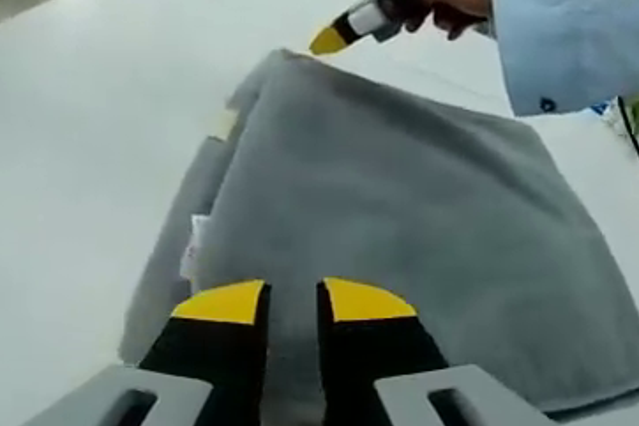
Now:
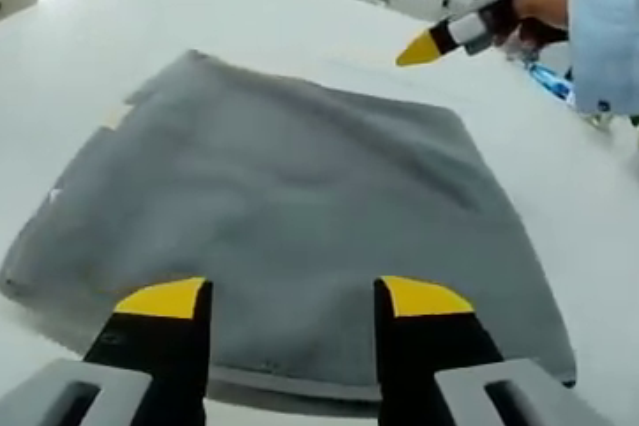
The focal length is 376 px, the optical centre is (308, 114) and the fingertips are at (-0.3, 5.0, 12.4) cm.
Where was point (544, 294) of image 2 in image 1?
[627, 307]
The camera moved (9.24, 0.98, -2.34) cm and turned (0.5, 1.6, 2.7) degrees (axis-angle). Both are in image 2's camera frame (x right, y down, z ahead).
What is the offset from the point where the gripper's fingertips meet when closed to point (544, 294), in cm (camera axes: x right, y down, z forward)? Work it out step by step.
In image 1: (627, 307)
Lens distortion: too large to triangulate
Depth ~ 23.6 cm
Right of the camera ~ 19.4 cm
Down from the camera ~ 14.7 cm
From the fingertips = (right, down, depth) - fingertips = (19.4, 14.7, 23.6) - (-0.3, 5.0, 12.4) = (19.7, 9.7, 11.2) cm
Would the fingertips close on that exact spot? no
